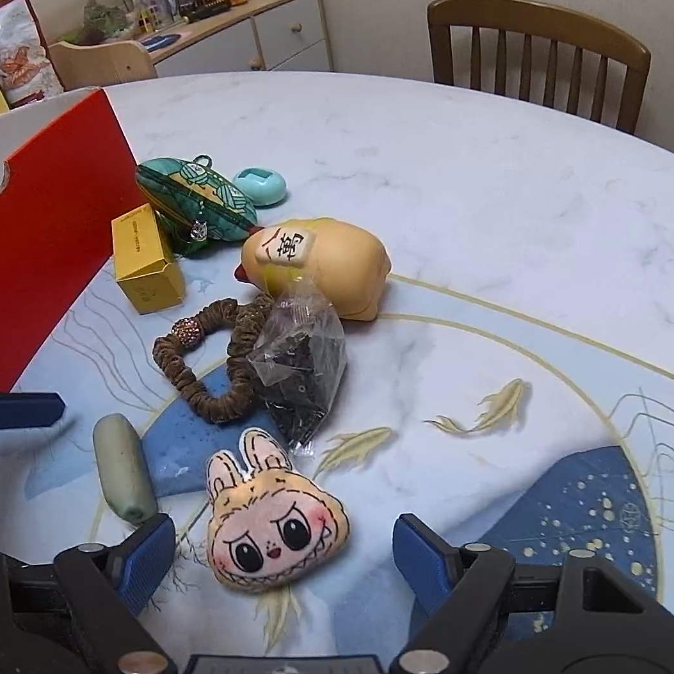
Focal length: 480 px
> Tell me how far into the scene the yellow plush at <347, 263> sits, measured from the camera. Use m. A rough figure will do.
0.20 m.
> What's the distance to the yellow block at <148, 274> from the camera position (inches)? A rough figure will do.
10 in.
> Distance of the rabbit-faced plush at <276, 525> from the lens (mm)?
154 mm.
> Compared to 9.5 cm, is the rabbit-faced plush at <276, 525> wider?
No.
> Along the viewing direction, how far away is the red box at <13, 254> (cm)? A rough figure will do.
24 cm.
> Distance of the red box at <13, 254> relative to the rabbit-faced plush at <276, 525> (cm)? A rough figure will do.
22 cm.
